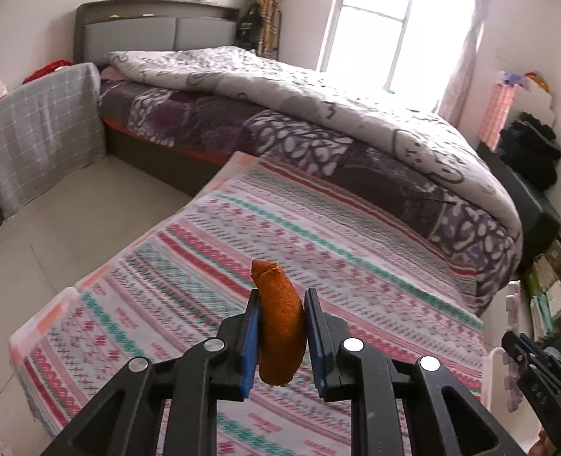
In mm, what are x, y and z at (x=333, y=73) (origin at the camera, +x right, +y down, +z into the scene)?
(550, -1630, 2239)

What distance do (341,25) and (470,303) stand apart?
105.45 inches

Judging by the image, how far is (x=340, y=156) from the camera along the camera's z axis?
21.79 inches

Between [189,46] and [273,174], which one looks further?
[189,46]

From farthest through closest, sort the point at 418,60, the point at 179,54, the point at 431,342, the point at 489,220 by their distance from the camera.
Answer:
the point at 418,60 > the point at 179,54 > the point at 489,220 > the point at 431,342

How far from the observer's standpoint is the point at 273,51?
221.4cm

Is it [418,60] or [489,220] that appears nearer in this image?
[489,220]

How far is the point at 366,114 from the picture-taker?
0.594m

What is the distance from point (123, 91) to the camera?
813 mm

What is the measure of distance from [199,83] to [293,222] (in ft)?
2.170

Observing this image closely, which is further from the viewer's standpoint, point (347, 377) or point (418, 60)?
point (418, 60)

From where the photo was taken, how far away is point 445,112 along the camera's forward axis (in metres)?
1.722

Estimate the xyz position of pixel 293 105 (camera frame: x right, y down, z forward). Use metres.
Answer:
(0.036, -0.342, 0.645)

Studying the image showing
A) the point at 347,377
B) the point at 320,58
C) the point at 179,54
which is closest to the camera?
the point at 347,377

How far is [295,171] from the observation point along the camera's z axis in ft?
1.904

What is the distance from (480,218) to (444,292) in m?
0.233

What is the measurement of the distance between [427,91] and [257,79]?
6.898 feet

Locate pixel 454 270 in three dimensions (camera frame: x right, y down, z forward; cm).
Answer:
(39.5, 9.3, 46.6)

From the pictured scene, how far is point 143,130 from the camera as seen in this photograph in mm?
786

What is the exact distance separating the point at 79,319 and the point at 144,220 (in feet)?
1.966

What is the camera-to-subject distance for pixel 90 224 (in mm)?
719

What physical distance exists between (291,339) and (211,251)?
306 millimetres

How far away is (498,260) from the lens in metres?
0.426
